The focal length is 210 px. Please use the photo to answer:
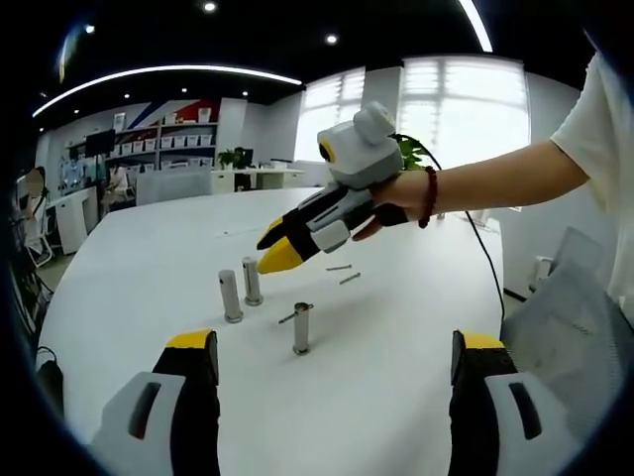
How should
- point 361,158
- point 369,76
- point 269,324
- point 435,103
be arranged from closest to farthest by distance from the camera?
point 361,158, point 269,324, point 435,103, point 369,76

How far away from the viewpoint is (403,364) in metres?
0.192

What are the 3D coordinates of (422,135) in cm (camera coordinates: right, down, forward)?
(115.5, -135.0, 224.6)

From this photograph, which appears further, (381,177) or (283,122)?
(283,122)

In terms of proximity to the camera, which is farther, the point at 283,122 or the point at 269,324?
the point at 283,122

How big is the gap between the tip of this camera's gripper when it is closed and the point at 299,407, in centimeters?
9.3

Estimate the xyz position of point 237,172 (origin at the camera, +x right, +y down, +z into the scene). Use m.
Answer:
(-1.465, -1.077, 2.894)

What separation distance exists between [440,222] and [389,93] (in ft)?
8.247

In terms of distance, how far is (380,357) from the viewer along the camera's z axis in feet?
0.663

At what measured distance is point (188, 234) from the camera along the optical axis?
0.447 metres

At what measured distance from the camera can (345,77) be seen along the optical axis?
2.974m

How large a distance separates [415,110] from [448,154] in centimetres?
75.9

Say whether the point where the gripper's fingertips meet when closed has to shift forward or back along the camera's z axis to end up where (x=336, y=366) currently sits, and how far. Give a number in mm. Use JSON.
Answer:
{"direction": "forward", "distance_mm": 72}

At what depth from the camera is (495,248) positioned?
0.646 m

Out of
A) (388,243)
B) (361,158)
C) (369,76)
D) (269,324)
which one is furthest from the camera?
(369,76)

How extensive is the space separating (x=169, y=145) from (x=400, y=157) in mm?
5563

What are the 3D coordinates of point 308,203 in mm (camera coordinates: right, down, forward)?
(-26, -43, 233)

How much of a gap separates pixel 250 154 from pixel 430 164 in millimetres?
3102

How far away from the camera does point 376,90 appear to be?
98.59 inches

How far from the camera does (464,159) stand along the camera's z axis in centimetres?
193.6

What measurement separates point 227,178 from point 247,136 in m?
2.991

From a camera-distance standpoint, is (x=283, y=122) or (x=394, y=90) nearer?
(x=394, y=90)

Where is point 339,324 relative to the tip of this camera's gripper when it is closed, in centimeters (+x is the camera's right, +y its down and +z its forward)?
(0.6, 4.6, 13.3)

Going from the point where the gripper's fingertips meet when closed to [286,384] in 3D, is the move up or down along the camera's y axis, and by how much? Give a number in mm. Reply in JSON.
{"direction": "down", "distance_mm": 75}

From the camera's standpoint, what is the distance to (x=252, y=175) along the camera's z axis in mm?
4060

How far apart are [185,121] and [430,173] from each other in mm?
5703

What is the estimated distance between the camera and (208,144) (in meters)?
4.155
